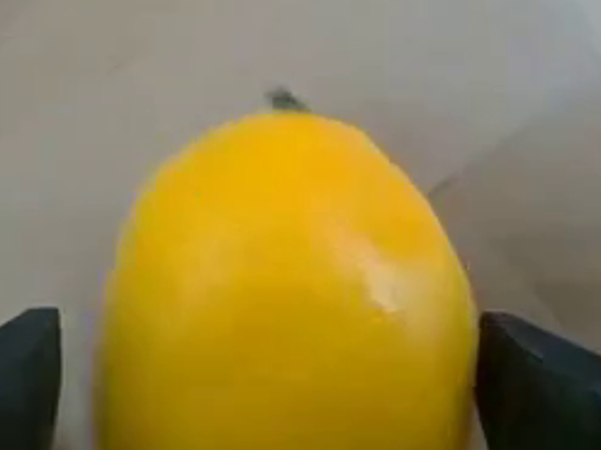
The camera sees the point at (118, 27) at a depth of 0.13 meters.
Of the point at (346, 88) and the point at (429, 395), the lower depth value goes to the point at (429, 395).
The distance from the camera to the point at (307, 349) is 0.09 meters.
